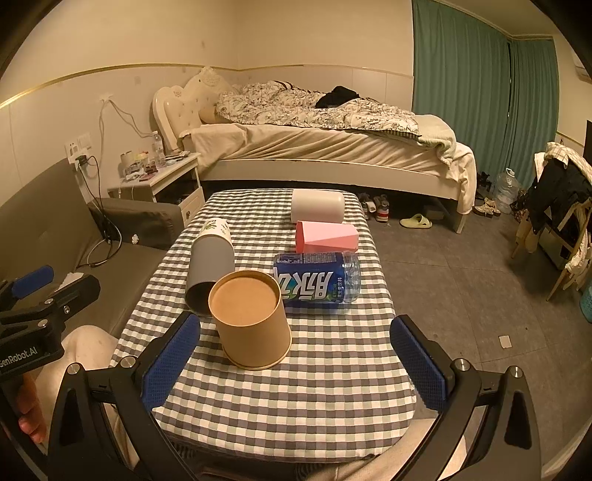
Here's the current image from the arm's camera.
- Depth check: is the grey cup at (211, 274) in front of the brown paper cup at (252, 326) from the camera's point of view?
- no
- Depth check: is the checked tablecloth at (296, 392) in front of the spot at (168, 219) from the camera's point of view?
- yes
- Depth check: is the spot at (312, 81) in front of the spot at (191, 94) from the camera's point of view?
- no
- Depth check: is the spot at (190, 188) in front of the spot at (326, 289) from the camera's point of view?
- no
